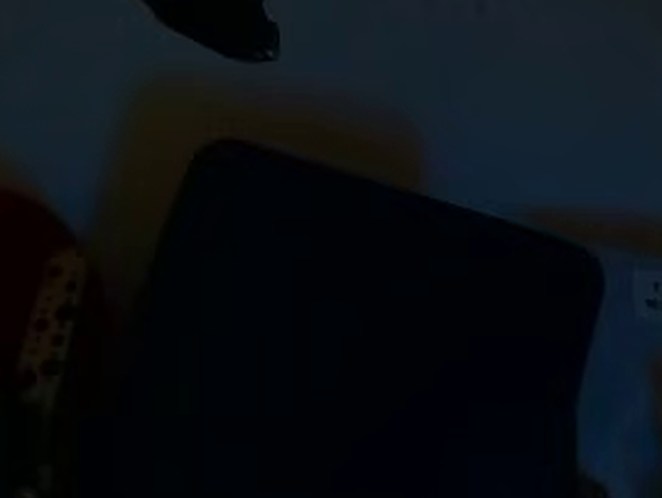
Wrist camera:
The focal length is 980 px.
Which one is closer to the lens, point (x=57, y=391) or point (x=405, y=106), in this image?
a. point (x=405, y=106)
b. point (x=57, y=391)
Answer: b
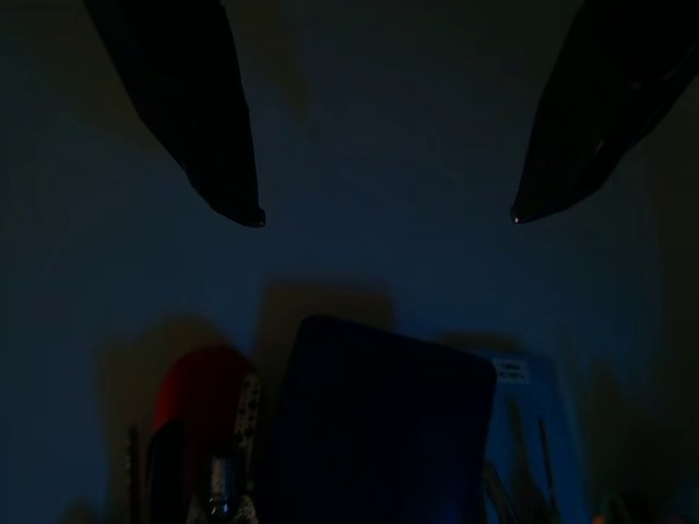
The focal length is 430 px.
Which one is closer to the lens, point (x=102, y=356) or point (x=259, y=295), in this image?
a. point (x=102, y=356)
b. point (x=259, y=295)
Answer: a
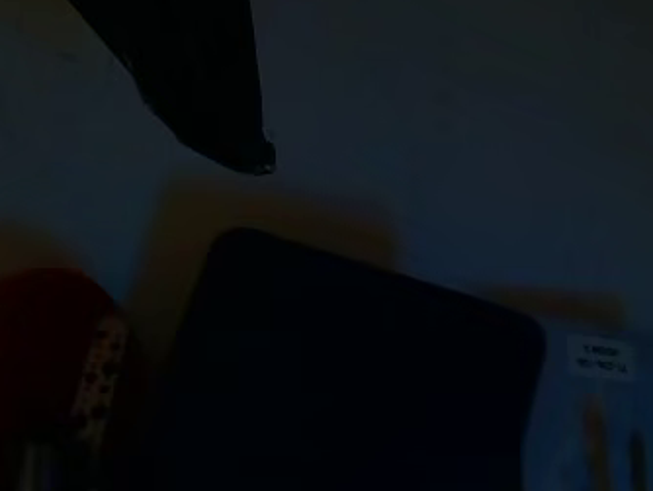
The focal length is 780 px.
Which one is closer to the lens, point (x=581, y=435) or point (x=149, y=368), in this image?
a. point (x=149, y=368)
b. point (x=581, y=435)
Answer: a
